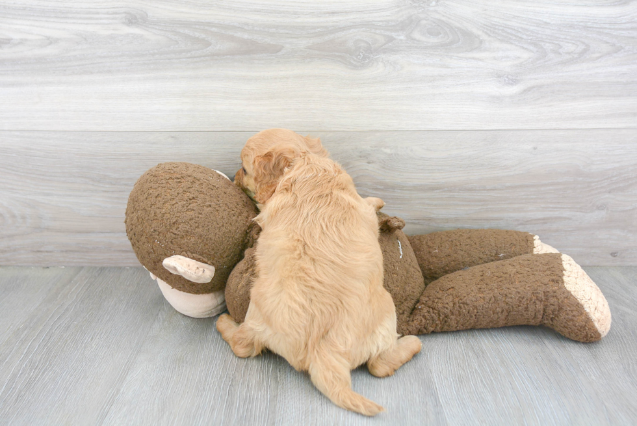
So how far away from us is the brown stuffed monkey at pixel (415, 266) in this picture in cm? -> 53.5 cm.
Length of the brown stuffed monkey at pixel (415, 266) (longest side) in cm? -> 49.0 cm.
